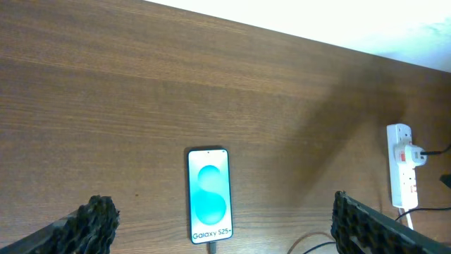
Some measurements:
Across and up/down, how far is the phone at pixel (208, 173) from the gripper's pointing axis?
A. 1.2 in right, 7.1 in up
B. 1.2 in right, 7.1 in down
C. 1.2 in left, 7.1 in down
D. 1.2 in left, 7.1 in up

C

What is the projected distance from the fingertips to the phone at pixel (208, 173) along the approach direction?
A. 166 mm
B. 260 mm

B

